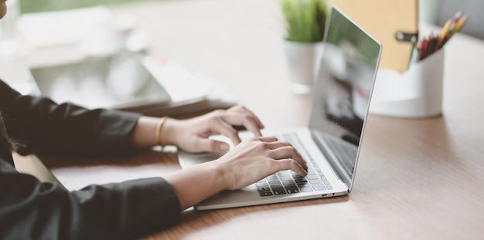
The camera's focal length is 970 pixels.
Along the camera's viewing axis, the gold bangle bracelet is 155 cm out.
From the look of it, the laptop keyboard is 140 cm from the camera.
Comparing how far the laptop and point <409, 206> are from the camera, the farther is the laptop.
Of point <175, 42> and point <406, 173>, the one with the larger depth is point <175, 42>.
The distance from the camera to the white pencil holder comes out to 162 cm.
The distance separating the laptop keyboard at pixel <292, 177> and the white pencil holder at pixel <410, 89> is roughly 33 cm.
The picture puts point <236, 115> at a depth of 155 cm.
